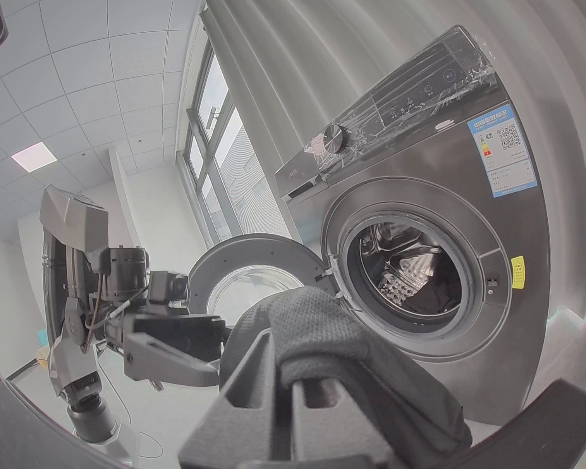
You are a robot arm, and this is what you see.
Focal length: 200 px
Q: For this photo, is the point at column 377, row 71 or the point at column 233, row 70 closer to the camera?
A: The point at column 377, row 71 is closest.
Q: Less than 2000 millimetres between the lens and the point at column 170, row 256? Yes or no?
A: No
Q: I'd like to know the distance between the point at column 184, row 103 and the point at column 408, row 342.
A: That's roughly 3518 millimetres.
Q: Of the point at column 198, row 164 and the point at column 184, row 103, which is a longer way from the camera?
A: The point at column 198, row 164, I'd say.
